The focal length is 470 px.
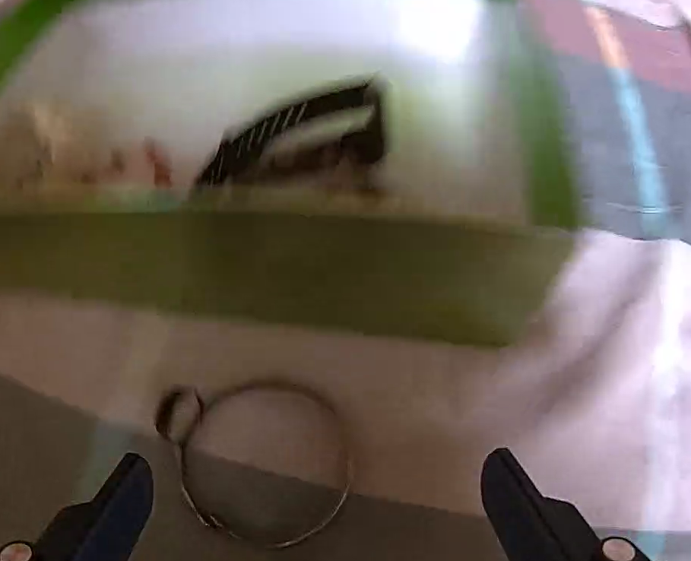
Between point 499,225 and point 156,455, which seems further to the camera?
point 156,455

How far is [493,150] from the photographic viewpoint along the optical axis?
0.211m

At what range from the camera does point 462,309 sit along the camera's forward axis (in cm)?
14.4

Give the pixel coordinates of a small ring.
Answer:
(176,407)

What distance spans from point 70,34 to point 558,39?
1.099 feet

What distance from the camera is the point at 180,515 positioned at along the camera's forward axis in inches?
5.39

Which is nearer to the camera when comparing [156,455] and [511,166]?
[156,455]

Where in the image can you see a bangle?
[267,463]

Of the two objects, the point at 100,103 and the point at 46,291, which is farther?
the point at 100,103

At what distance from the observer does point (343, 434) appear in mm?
152

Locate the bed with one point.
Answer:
[668,385]

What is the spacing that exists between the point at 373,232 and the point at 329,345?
0.066m

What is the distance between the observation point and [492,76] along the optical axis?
214 mm

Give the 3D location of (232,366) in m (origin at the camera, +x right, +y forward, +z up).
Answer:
(-0.041, 0.164, -0.031)

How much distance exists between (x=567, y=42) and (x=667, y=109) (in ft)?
0.276

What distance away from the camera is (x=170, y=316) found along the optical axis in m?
0.173

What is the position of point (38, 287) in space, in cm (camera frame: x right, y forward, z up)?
(-12.8, 16.6, 0.0)

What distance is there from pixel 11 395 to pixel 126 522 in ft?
0.387

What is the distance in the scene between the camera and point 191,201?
4.36 inches

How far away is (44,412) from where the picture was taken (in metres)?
0.153

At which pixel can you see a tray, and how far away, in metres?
(205, 286), 0.151 metres
